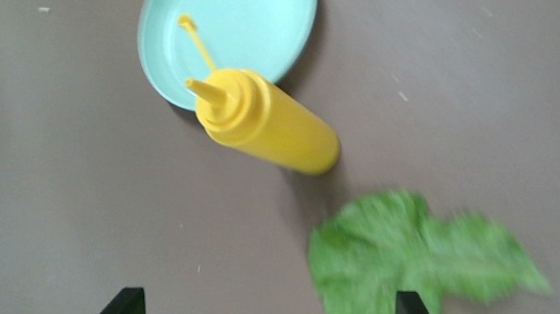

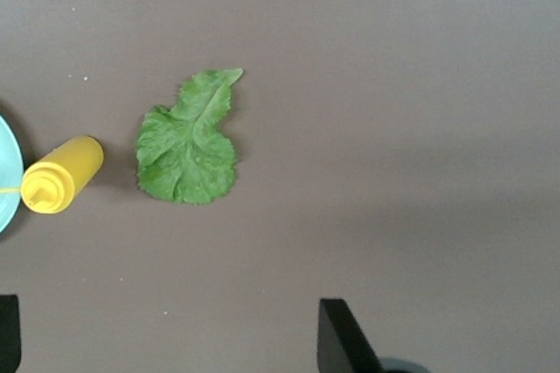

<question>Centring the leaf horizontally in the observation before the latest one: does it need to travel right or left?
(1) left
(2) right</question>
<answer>1</answer>
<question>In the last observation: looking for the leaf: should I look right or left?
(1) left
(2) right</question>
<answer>1</answer>
